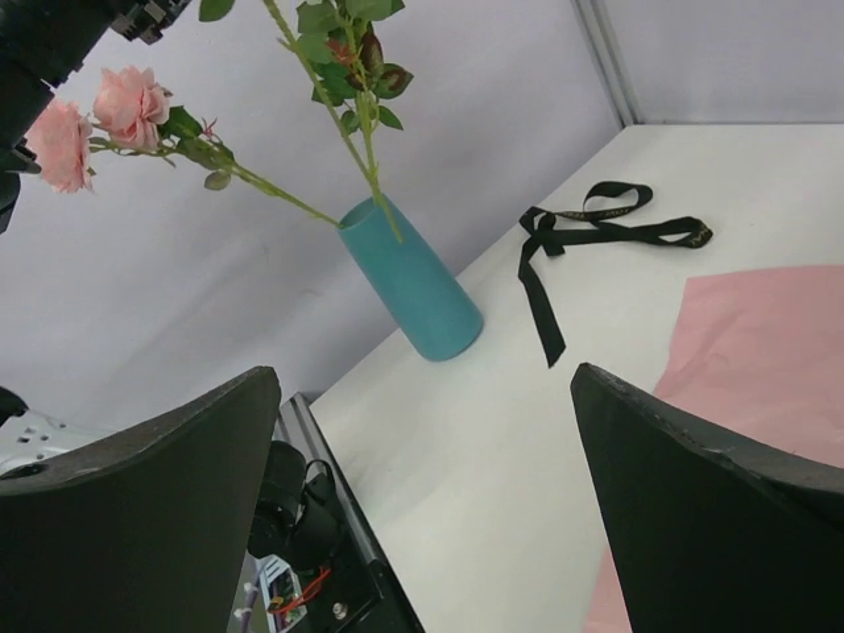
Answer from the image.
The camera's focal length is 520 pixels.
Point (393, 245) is one hundred seventy-one millimetres above the table.
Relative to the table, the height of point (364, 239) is one hundred ninety-eight millimetres.
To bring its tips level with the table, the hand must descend three hundred six millimetres.
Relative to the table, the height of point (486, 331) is zero millimetres.
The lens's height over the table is three hundred ninety-three millimetres.
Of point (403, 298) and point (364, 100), point (364, 100) is higher.
